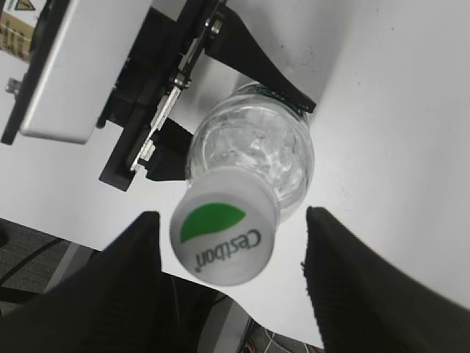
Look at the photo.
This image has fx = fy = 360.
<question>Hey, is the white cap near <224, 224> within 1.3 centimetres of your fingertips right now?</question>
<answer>no</answer>
